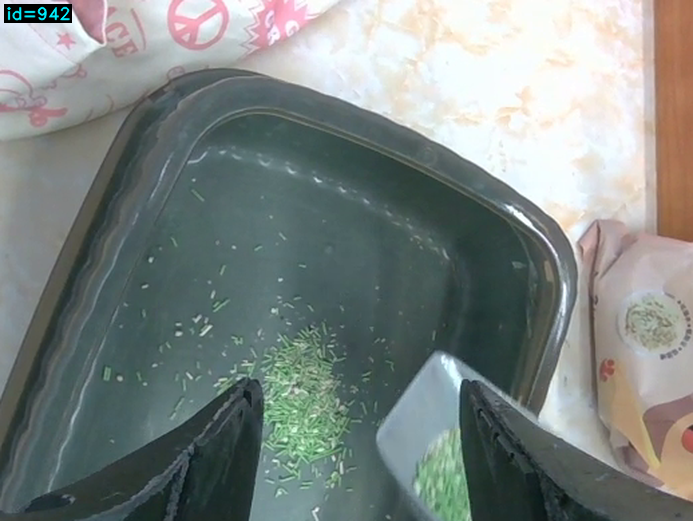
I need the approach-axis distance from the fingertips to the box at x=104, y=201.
0.119 m

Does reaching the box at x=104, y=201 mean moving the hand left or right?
Left

